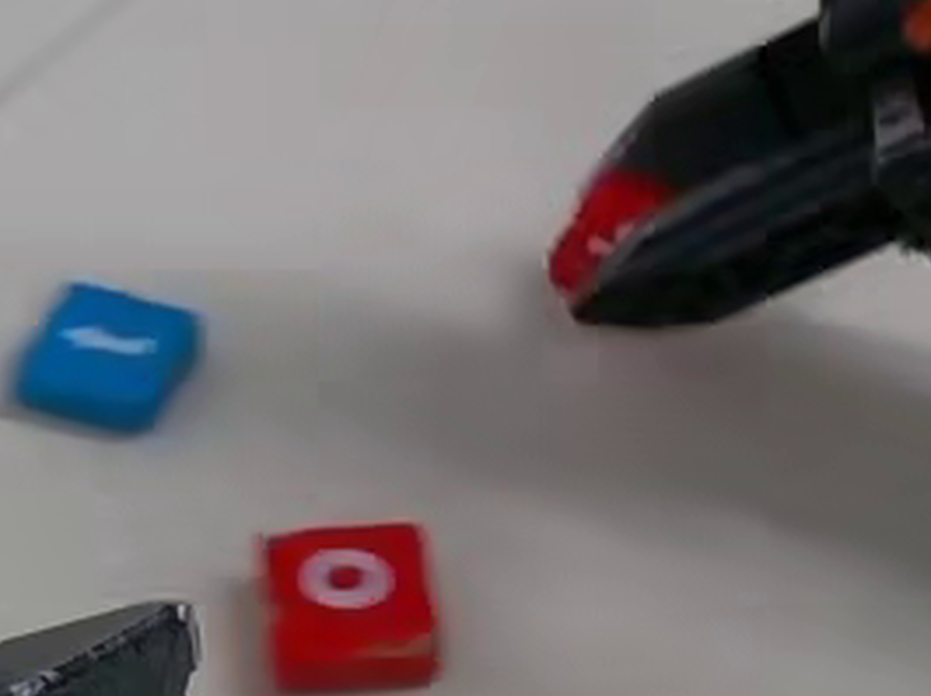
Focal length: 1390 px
- the block at pixel (110,354) measured width (centimetres): 3.1
- depth of the block at pixel (110,354) (centimetres): 27.3
